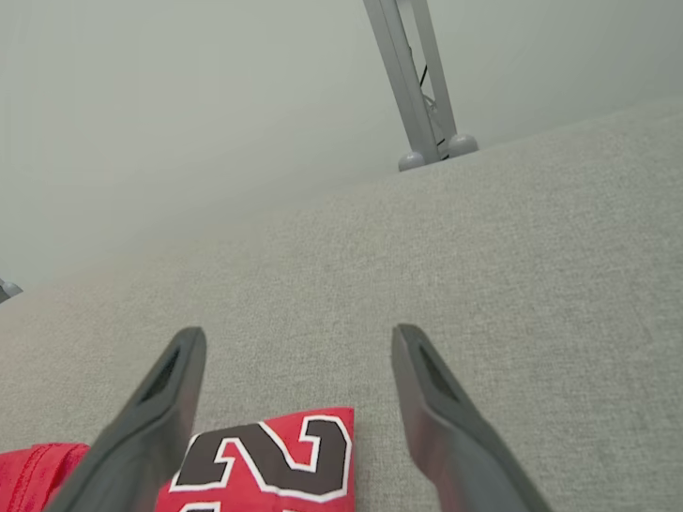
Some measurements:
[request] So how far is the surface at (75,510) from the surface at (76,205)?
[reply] 91.3cm
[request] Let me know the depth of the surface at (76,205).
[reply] 83.6cm
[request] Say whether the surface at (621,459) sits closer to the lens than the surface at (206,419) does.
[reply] yes
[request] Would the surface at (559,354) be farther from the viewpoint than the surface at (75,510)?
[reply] yes
